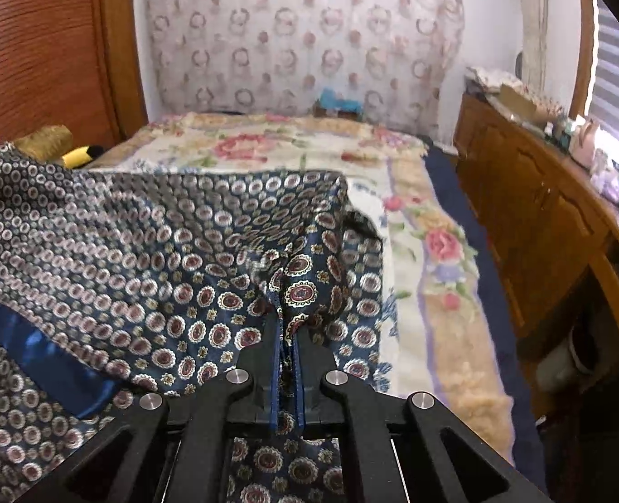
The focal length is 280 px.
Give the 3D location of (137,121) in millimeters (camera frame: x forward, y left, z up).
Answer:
(1706, 1329, 1027)

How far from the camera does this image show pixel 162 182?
26.2 centimetres

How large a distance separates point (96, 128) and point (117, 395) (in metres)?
1.370

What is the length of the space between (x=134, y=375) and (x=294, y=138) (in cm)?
111.6

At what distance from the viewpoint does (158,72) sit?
5.399ft

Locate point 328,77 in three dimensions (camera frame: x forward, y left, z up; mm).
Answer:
(1673, -159, 1206)

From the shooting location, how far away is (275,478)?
103 millimetres

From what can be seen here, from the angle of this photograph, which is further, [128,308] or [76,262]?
[76,262]

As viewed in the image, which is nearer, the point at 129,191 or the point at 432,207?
the point at 129,191

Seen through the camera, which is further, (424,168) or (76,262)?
(424,168)

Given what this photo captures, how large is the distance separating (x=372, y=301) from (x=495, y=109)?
1688 mm

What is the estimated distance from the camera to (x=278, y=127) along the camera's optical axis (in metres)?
1.192

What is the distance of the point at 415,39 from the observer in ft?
4.468

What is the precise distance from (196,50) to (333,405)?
7.467ft

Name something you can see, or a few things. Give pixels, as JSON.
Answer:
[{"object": "wooden cabinet", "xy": [531, 203]}]

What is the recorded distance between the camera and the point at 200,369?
137 millimetres

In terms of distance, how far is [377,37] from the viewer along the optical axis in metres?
1.420

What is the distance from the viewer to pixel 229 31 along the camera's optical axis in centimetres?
145.3
